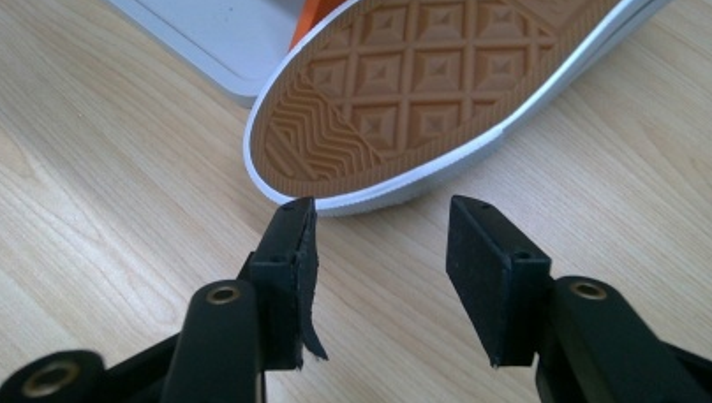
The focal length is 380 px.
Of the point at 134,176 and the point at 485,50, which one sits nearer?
the point at 485,50

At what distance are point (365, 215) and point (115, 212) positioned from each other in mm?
126

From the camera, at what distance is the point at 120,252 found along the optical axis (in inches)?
7.32

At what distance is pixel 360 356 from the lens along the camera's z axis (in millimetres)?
180

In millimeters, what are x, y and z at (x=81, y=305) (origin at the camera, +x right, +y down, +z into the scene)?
(-130, 49, 179)

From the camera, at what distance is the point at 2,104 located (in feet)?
0.661

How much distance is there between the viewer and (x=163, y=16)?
0.207 m

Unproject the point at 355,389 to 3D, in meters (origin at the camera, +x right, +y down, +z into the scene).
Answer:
(0.000, 0.087, 0.176)

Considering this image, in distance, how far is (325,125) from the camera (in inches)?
6.33

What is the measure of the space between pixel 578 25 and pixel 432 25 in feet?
0.184

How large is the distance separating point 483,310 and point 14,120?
248 millimetres

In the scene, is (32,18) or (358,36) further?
(32,18)

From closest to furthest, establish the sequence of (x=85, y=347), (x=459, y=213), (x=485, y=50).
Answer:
(x=459, y=213)
(x=485, y=50)
(x=85, y=347)

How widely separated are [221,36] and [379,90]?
0.105m

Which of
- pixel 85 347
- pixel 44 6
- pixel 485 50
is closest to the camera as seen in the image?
pixel 485 50

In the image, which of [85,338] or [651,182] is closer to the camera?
[85,338]

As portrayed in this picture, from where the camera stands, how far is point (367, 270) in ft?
0.622

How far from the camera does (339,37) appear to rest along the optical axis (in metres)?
0.169

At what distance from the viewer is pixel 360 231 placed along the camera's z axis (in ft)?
0.637

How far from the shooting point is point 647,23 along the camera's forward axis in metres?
0.234

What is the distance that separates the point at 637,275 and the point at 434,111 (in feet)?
0.465

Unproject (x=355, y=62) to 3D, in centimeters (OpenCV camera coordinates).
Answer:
(0.0, -6.0, 16.4)

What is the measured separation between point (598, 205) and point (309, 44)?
0.557ft
